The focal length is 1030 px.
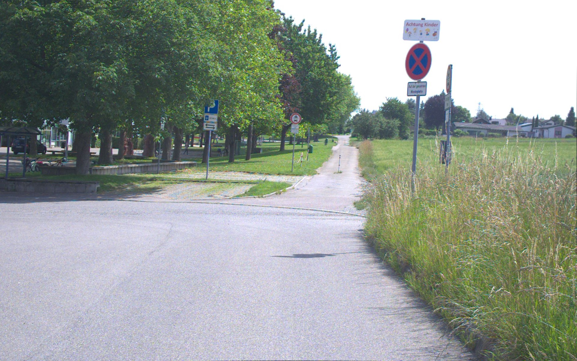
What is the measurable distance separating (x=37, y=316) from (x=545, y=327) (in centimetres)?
535

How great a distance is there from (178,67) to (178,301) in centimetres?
2691

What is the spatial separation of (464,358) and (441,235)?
4.26 metres

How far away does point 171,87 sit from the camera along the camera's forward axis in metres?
38.8

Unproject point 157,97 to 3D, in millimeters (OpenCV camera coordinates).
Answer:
(-5003, -3041, 39974)

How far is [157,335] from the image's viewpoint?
874 cm

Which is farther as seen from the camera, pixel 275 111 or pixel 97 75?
pixel 275 111

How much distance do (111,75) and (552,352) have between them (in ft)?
98.6

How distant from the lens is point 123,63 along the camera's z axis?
3533 cm

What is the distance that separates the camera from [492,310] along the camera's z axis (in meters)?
8.03

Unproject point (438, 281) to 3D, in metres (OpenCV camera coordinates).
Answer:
(1.56, 1.06, 10.54)

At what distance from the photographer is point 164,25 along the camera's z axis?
122 ft

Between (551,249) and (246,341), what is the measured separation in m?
2.57

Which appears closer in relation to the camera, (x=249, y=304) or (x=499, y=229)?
(x=499, y=229)

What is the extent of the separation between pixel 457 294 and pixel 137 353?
2.78 m

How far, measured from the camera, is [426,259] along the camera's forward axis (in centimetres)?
1175

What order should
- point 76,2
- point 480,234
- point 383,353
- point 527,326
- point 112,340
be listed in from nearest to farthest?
point 527,326 → point 383,353 → point 112,340 → point 480,234 → point 76,2

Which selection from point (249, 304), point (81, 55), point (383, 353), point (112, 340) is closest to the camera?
point (383, 353)

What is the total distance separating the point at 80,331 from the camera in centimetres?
900

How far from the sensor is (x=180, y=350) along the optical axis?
8.18 meters

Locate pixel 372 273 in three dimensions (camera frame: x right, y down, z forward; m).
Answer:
(1.11, 1.23, 13.26)

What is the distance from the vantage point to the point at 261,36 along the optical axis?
58.2 meters

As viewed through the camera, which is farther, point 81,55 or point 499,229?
point 81,55
